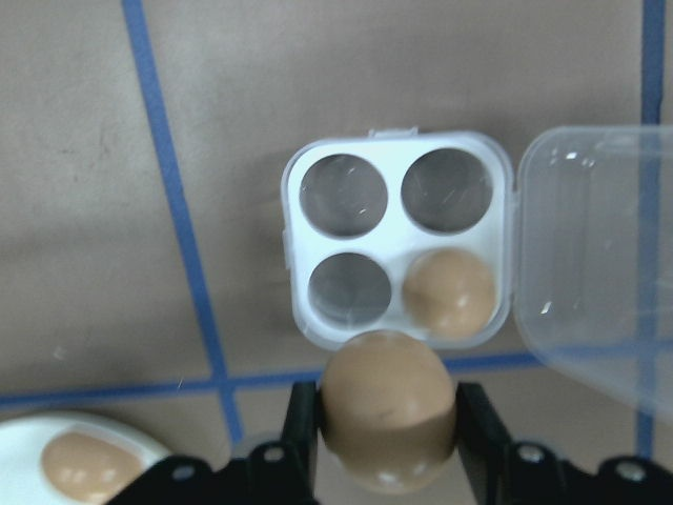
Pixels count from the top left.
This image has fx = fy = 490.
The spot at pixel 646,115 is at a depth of 236 millimetres.
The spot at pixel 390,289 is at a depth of 249 millimetres.
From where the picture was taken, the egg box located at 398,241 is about 225 millimetres away.
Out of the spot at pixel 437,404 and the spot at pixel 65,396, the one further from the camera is the spot at pixel 65,396.
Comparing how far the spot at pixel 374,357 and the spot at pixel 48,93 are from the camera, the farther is the spot at pixel 48,93.
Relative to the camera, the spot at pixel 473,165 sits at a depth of 225 millimetres.
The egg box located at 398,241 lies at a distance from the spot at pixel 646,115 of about 137 millimetres.
